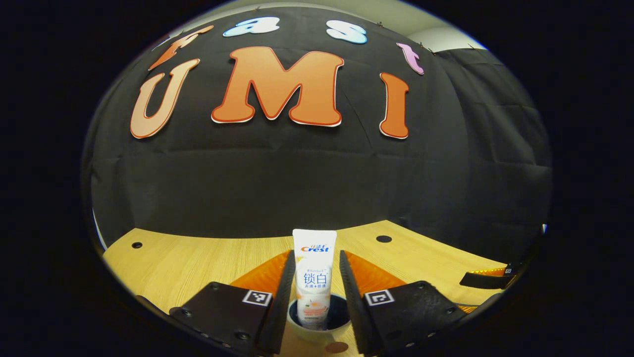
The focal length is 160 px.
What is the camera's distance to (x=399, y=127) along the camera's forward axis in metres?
0.535

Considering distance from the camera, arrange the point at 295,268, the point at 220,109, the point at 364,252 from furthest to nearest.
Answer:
the point at 364,252, the point at 220,109, the point at 295,268

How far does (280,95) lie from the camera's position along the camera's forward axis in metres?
0.370

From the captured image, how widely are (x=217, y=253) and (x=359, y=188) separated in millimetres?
514

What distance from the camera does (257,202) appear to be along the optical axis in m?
0.428

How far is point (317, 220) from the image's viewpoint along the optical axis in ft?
1.652

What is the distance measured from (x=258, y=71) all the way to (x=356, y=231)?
69.3 centimetres

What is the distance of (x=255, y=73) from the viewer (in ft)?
1.074

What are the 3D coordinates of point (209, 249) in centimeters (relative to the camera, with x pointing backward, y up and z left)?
(-36.3, -22.8, 32.3)

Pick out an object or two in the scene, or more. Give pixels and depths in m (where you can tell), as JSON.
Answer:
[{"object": "wooden desk", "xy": [188, 263]}, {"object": "toothpaste", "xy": [314, 277], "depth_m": 0.116}, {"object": "cup", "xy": [317, 334]}]

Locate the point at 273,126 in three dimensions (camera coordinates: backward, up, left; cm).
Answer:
(-39.2, 17.2, 11.2)

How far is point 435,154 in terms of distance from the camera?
619 millimetres

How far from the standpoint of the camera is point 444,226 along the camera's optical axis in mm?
548

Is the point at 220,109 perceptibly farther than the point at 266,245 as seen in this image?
No

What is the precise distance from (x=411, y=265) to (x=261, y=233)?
46.8 centimetres

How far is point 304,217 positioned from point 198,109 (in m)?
0.492

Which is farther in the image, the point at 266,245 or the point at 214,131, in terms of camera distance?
the point at 266,245

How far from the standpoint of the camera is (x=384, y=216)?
0.607 metres
